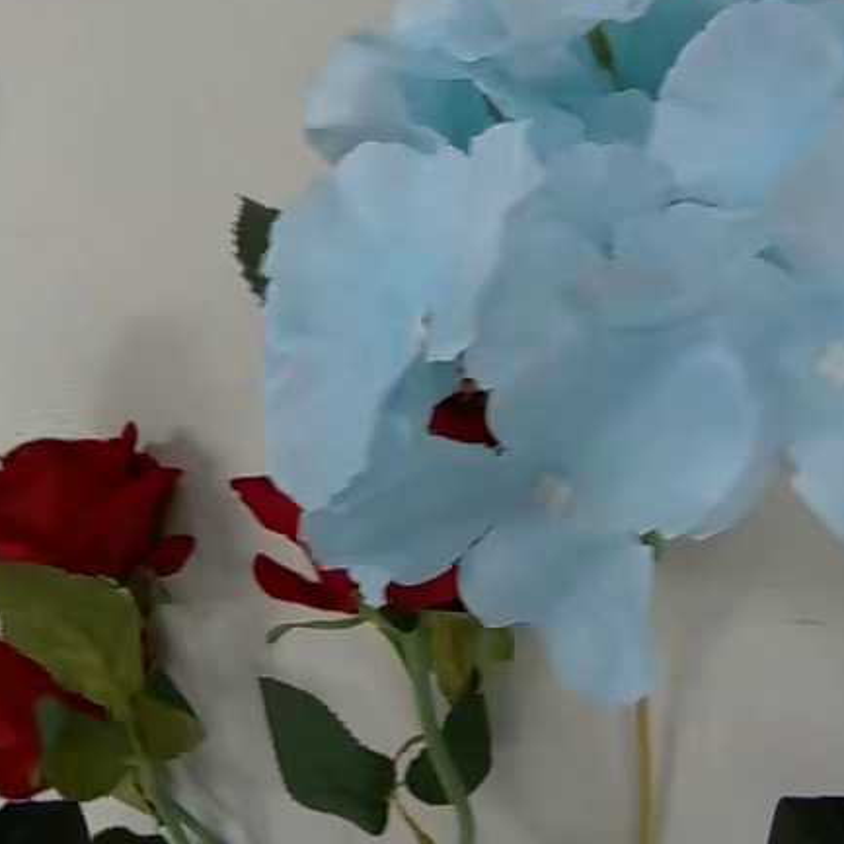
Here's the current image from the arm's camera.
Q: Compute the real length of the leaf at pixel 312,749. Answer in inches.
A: 1.8 in
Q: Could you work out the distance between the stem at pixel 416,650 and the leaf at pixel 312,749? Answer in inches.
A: 2.0 in
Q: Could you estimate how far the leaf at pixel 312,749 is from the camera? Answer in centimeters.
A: 22.3 cm
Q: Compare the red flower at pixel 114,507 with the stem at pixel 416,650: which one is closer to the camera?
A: the stem
